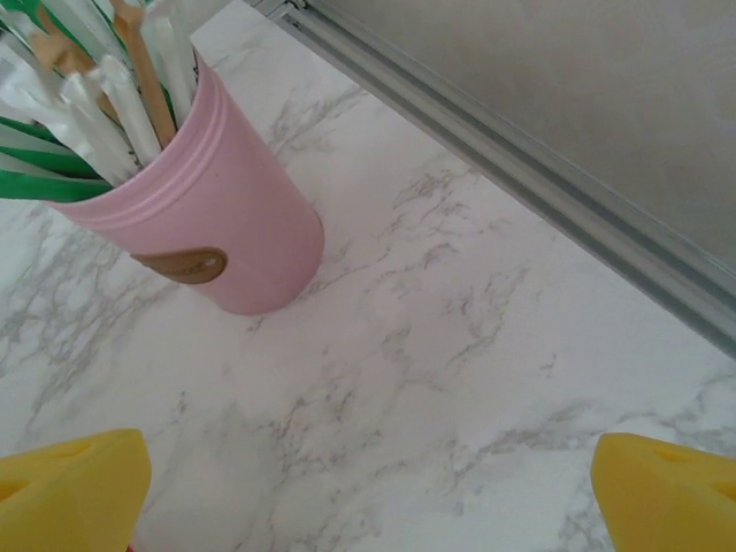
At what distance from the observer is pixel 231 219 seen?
243mm

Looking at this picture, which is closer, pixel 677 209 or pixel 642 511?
pixel 642 511

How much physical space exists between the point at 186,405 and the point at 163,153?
19.6 centimetres

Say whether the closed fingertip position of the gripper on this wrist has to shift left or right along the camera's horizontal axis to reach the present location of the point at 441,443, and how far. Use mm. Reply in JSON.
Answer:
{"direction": "right", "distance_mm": 42}

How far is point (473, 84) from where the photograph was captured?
37.9 cm

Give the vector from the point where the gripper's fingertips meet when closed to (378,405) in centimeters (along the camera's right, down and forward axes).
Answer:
(0.6, 4.3, 19.0)

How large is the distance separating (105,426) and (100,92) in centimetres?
26.7

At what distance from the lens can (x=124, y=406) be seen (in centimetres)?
33.3

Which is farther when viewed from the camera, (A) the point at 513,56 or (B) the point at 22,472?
(A) the point at 513,56

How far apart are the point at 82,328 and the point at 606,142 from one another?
1.412ft

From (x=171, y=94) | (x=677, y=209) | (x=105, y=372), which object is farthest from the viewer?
(x=105, y=372)

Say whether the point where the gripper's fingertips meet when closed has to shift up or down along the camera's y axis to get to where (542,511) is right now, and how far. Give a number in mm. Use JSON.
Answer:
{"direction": "down", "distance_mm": 87}

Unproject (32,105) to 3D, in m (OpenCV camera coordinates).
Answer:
(-0.112, -0.059, 0.150)

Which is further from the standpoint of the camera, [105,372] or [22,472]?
[105,372]

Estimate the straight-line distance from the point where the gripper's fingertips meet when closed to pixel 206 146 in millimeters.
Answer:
170

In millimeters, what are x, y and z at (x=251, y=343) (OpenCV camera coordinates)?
(-84, 46, 325)

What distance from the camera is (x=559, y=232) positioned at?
0.968ft

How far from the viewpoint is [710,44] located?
213 mm

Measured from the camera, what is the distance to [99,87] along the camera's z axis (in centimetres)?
15.1

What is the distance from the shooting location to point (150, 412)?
0.33 meters

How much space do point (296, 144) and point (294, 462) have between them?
0.26 metres

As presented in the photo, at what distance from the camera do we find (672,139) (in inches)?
10.50

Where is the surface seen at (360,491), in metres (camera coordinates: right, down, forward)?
(-0.004, 0.125, 0.267)

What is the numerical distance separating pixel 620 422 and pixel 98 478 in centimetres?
25.2

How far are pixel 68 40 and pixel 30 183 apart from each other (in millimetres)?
61

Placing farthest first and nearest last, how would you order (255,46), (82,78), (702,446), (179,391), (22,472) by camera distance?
(255,46)
(179,391)
(702,446)
(82,78)
(22,472)

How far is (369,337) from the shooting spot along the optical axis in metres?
0.30
